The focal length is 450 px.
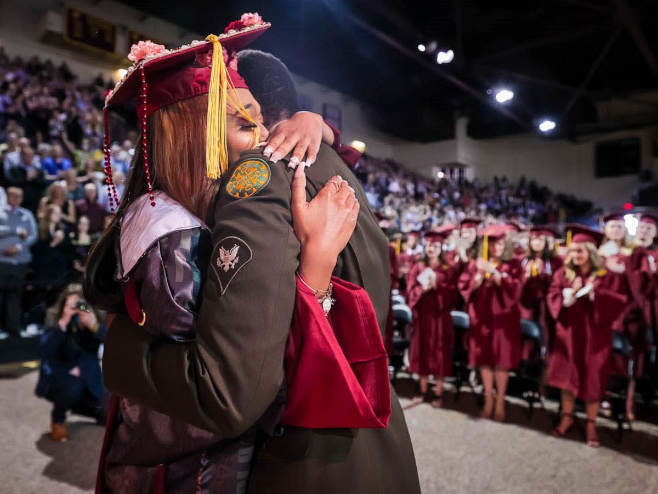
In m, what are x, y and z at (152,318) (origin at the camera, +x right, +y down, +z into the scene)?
(-0.33, 0.14, 0.84)

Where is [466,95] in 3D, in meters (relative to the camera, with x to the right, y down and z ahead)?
(5.90, -6.53, 20.04)

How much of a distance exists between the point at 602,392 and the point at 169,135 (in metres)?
4.52

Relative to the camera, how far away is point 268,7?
9.92 feet

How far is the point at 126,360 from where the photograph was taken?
85 cm

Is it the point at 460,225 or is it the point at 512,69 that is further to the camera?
the point at 512,69

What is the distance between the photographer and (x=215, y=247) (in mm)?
787

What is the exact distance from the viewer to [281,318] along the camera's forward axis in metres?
0.78

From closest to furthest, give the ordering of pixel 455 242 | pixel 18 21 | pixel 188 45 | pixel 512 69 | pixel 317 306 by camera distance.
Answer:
pixel 317 306 → pixel 188 45 → pixel 455 242 → pixel 18 21 → pixel 512 69

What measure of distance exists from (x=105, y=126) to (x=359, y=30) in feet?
42.1

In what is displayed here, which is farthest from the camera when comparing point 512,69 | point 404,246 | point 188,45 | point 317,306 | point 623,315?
point 512,69

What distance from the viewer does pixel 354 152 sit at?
1.28m

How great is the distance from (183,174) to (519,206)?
74.5 ft

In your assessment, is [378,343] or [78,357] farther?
[78,357]

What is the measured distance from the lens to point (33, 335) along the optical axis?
6.07 meters

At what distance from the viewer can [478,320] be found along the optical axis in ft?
16.5

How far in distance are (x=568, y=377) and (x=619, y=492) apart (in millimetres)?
1153

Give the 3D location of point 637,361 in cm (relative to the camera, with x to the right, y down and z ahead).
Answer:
(343, 128, 529)

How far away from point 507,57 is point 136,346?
17.9 meters

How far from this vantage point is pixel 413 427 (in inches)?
176

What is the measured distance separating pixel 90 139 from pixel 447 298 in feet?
25.9

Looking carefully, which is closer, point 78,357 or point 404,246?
point 78,357

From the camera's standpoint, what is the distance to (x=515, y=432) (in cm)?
448
